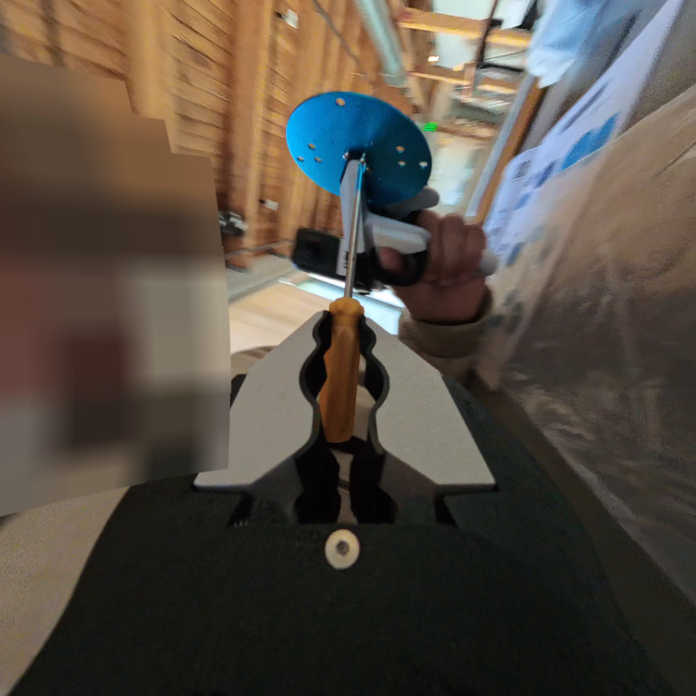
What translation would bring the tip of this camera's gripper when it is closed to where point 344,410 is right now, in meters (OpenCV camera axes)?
(-0.001, 0.044, -0.016)

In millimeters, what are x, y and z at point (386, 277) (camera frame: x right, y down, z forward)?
(30, -55, 227)

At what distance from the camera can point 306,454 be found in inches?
2.76

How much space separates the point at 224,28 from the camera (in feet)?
9.14

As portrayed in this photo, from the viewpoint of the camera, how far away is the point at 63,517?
0.634 feet

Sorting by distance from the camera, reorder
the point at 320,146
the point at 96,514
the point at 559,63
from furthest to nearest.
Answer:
the point at 559,63 > the point at 96,514 > the point at 320,146

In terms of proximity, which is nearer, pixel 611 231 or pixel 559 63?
pixel 611 231

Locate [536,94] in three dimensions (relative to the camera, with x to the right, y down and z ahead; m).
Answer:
(0.504, -0.677, 0.780)

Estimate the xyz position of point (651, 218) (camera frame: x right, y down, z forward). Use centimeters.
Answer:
(14.0, -6.0, 13.5)

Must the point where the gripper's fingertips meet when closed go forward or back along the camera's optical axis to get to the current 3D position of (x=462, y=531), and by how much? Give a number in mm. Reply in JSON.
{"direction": "back", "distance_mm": 100}

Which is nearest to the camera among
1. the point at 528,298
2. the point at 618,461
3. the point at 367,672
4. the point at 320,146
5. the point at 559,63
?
the point at 367,672

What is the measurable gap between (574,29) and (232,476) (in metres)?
0.61

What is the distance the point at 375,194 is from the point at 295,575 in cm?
19.9

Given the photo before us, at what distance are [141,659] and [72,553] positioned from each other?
0.21 metres

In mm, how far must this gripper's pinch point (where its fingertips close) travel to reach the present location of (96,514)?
214

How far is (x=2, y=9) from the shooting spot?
1.58 meters

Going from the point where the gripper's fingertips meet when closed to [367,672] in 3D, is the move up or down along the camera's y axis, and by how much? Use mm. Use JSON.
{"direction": "down", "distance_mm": 57}

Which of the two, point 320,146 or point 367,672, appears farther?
point 320,146

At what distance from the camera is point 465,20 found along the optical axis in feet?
14.41

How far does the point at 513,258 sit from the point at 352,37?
5966mm

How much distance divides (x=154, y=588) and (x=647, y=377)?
15.3 centimetres

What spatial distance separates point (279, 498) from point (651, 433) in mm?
120

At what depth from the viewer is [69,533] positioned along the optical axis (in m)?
0.19

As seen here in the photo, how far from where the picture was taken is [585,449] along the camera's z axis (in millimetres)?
122

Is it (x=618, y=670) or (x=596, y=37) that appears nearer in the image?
(x=618, y=670)

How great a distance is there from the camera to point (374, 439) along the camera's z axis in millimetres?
73

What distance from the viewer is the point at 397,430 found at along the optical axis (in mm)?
76
